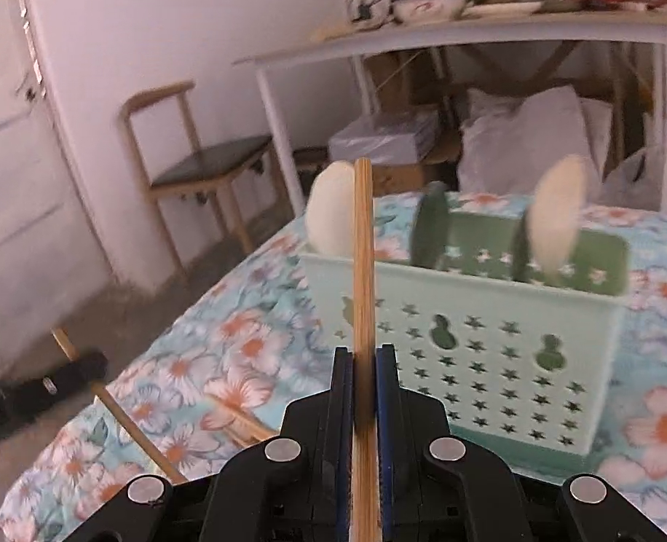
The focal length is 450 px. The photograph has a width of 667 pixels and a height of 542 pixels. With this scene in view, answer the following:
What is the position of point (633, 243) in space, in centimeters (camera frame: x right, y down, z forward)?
(28.6, -2.4, 35.8)

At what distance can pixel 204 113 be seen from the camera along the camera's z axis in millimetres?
1712

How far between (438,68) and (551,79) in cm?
60.0

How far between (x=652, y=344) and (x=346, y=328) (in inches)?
8.95

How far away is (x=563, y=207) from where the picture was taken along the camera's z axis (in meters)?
0.173

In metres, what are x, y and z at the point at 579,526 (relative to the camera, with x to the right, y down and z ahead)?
(0.037, 0.041, 0.054)

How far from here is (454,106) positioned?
4.910ft

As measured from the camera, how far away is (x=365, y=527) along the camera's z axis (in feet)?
0.337

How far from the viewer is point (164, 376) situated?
1.231 ft

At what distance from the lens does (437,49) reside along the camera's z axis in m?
1.906

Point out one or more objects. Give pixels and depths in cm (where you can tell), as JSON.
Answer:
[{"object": "chopstick", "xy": [362, 284]}, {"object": "wooden chair", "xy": [191, 167], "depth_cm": 146.5}, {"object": "cluttered white side table", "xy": [469, 33], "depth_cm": 82.8}]

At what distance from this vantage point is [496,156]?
1290 mm

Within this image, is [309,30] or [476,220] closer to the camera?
[476,220]

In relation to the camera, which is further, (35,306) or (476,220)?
(35,306)

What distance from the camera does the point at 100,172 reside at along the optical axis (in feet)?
4.848

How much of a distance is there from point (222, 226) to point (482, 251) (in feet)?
5.605

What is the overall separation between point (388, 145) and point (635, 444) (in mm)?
1159

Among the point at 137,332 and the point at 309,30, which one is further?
the point at 309,30
